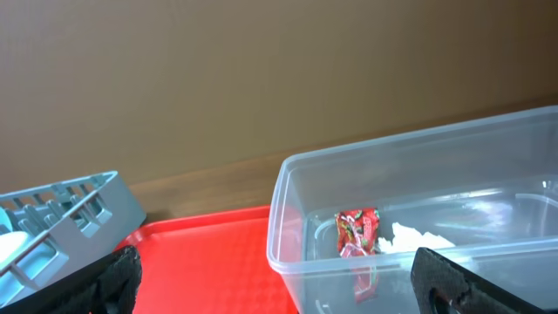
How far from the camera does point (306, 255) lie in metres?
0.340

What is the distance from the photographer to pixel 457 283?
7.2cm

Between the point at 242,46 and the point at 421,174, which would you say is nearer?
the point at 421,174

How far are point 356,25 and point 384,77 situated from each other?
115 millimetres

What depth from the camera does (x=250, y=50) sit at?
0.551 meters

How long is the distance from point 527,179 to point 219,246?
1.307ft

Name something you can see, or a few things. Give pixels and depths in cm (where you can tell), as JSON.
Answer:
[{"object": "tissue wad", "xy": [418, 237], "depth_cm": 28.6}, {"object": "red serving tray", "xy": [209, 261], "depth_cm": 38.0}, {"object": "red-and-white wrapper", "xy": [357, 235], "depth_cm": 33.4}, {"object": "clear tub", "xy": [418, 139]}]

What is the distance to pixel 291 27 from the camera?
0.530 m

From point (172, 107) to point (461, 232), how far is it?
1.830 feet

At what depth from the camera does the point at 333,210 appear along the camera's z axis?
1.258 feet

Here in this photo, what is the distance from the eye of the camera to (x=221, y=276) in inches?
13.77

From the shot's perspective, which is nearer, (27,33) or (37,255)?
(37,255)

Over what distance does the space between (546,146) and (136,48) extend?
2.160ft

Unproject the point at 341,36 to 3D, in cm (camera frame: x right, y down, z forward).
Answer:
(12.3, -22.7, 53.4)

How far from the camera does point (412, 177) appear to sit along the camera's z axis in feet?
1.149

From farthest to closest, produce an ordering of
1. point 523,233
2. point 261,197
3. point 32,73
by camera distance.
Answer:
point 32,73 > point 261,197 > point 523,233

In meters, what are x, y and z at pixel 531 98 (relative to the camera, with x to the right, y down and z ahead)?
(0.497, -0.111, 0.546)

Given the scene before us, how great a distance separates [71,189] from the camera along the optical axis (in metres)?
0.517
